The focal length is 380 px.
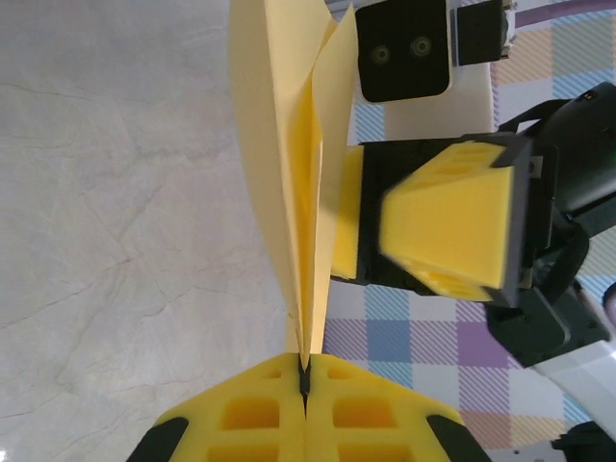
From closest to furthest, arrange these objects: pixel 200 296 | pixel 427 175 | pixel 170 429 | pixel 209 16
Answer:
1. pixel 170 429
2. pixel 427 175
3. pixel 200 296
4. pixel 209 16

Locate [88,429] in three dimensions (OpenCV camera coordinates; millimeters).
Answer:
(-135, 124, 235)

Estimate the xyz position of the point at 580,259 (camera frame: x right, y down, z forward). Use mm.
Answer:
(165, 16, 222)

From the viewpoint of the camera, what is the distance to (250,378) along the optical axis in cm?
7.6

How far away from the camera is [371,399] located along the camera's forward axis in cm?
7.0

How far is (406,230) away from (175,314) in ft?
0.886

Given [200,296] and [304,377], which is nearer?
[304,377]

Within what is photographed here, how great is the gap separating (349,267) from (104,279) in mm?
180

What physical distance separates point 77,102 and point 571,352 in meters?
0.364

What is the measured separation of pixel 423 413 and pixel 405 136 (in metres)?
0.143

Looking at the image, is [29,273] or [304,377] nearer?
[304,377]

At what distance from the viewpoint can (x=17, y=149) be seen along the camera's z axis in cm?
20.1

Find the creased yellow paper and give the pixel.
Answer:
(274, 144)

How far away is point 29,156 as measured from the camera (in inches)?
8.12

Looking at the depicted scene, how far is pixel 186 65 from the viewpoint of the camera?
34.8 cm

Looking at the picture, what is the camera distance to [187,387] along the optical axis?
331 mm

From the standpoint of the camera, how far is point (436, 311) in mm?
712

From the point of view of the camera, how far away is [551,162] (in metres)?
0.149
